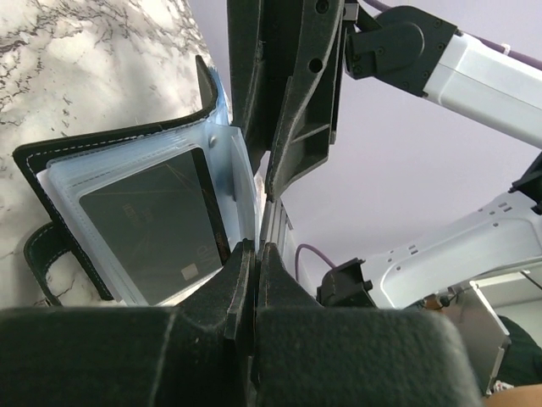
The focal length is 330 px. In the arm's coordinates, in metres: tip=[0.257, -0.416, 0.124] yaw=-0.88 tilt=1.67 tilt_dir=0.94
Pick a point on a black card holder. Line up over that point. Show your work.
Black card holder: at (53, 239)
Spot straight below the gripper: (128, 288)
Offset right in the picture ≈ -0.030 m
Offset up in the picture ≈ 0.019 m
Picture right, in the arm's axes = (cos(yaw), sin(yaw)) = (cos(-0.88), sin(-0.88)) = (0.637, -0.771)
Picture up, in the arm's axes = (-sin(yaw), cos(yaw)) = (0.771, 0.637)
Move = offset right × picture right + offset up × picture up = -0.030 × (0.637, -0.771) + 0.019 × (0.771, 0.637) = (-0.004, 0.035) m
Goal = tip + move = (0.257, -0.416) + (-0.004, 0.035) = (0.253, -0.381) m
Distance to move = √((-0.004)² + 0.035²) = 0.035 m
Lined up already (within 0.02 m)? 0.035 ≥ 0.02, so no
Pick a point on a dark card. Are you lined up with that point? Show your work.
Dark card: at (157, 216)
Spot straight below the gripper: (128, 288)
Offset right in the picture ≈ -0.025 m (measured in the arm's xy plane; from this camera angle, the point appears right of the landing spot)
Offset up in the picture ≈ 0.015 m
Picture right, in the arm's axes = (cos(yaw), sin(yaw)) = (cos(-0.88), sin(-0.88)) = (0.637, -0.771)
Picture up, in the arm's axes = (-sin(yaw), cos(yaw)) = (0.771, 0.637)
Move = offset right × picture right + offset up × picture up = -0.025 × (0.637, -0.771) + 0.015 × (0.771, 0.637) = (-0.004, 0.029) m
Goal = tip + move = (0.257, -0.416) + (-0.004, 0.029) = (0.253, -0.387) m
Distance to move = √((-0.004)² + 0.029²) = 0.029 m
Lined up (within 0.02 m)? 0.029 ≥ 0.02, so no
